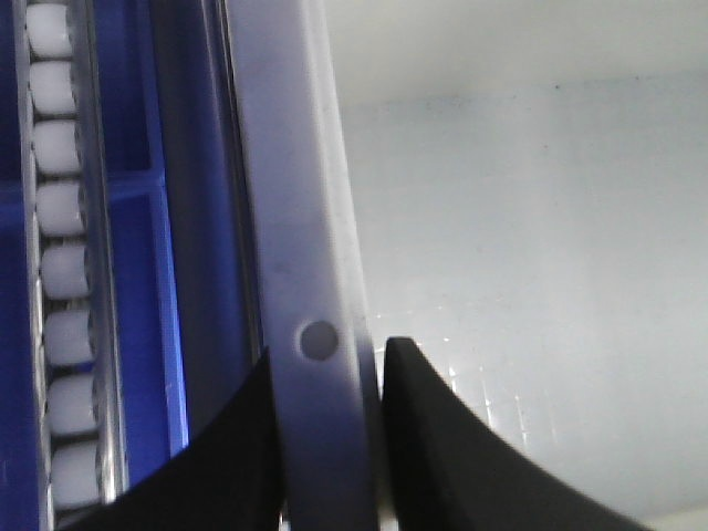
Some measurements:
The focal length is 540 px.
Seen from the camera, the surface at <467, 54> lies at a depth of 27 centimetres.
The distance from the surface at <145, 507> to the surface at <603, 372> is 30 centimetres.
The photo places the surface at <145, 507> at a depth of 6 centimetres.
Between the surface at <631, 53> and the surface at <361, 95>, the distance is 15 centimetres.
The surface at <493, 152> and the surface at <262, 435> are 27 centimetres apart.
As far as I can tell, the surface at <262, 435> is 8 centimetres from the camera.
